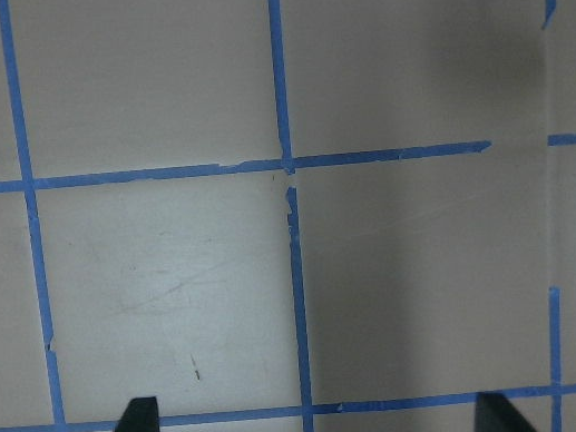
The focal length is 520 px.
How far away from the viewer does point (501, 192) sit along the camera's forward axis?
1.567 feet

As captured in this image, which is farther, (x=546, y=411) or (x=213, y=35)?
(x=546, y=411)

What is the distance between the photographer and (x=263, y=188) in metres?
0.473

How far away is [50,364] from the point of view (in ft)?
1.592

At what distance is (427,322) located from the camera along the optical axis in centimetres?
49.0

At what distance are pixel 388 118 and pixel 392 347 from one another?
0.215m

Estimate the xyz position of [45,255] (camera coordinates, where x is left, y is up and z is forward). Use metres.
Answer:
(0.226, -0.037, 0.474)

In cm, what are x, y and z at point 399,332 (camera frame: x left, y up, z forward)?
(-10.5, -11.0, 49.1)

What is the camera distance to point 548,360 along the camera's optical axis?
1.629 ft

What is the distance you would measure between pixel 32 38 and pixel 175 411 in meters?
0.368

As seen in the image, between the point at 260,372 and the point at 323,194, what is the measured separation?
0.180 meters

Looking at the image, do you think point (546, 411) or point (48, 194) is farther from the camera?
point (546, 411)

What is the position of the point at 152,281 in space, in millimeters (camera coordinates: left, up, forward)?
(127, -61, 479)

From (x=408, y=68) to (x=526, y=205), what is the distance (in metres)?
0.166

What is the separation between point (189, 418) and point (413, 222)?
0.931 ft

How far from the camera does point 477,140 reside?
472mm

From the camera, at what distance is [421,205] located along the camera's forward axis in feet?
1.567

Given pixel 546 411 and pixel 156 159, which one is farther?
pixel 546 411

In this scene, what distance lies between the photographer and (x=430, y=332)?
1.612ft

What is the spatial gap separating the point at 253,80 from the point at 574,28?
0.942ft

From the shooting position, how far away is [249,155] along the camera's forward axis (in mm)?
469
